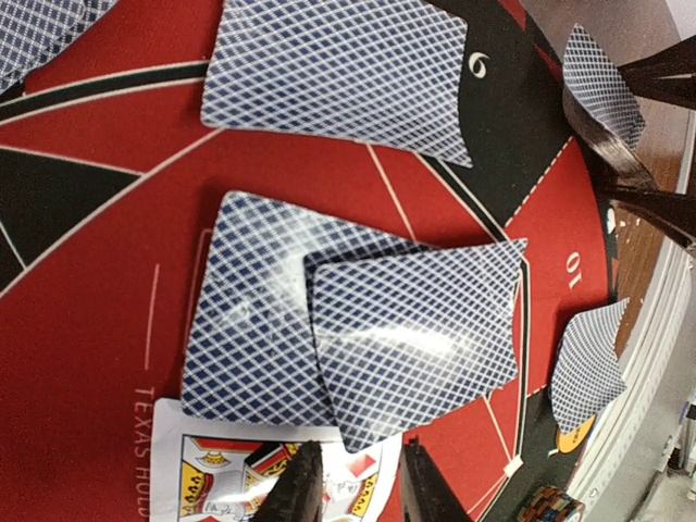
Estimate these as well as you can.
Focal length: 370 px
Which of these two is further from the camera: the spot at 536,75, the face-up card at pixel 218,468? The spot at 536,75
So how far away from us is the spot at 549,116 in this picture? 14.7 centimeters
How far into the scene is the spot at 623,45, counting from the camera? 19.5 centimeters
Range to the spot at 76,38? 6.0 centimeters
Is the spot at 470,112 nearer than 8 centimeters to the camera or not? No
